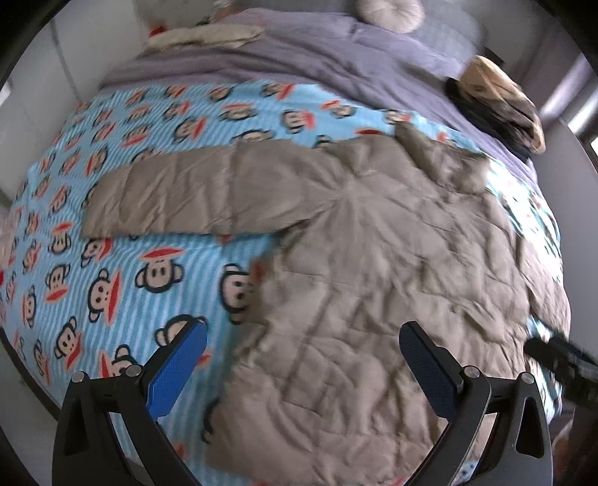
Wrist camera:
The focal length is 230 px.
Can you tell if the blanket @ <123, 284> is closer to the camera than the purple bedding @ <318, 60>? (Y/N)
Answer:
Y
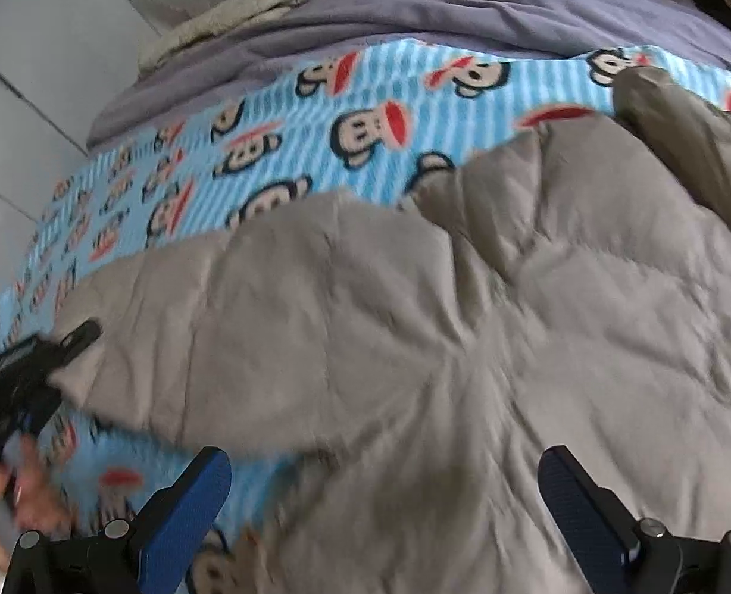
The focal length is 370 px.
Can you tell if the blue blanket @ <273, 118> is closer to the camera than the grey padded jacket @ <452, 356>? (Y/N)
Answer:
N
